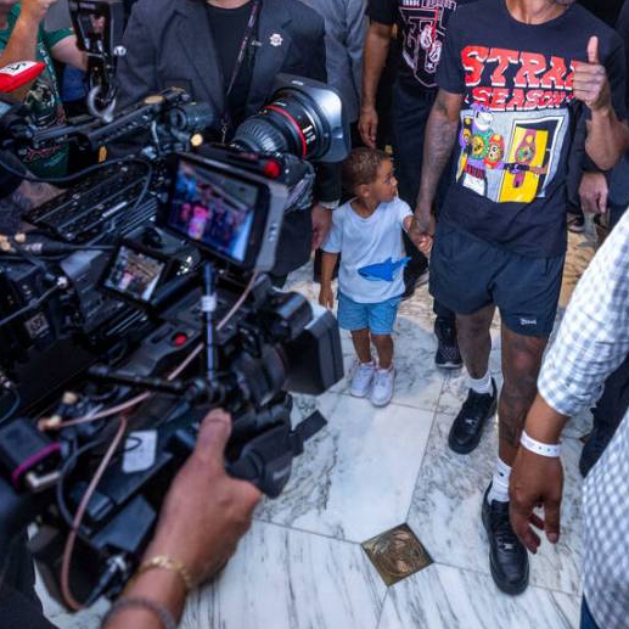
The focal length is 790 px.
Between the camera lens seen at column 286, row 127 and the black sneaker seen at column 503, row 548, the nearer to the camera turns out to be the camera lens.
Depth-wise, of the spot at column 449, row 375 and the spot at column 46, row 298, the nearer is the spot at column 46, row 298.
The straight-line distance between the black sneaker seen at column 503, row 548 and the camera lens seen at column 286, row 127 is 36.5 inches.
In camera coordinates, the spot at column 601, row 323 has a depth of 37.7 inches.
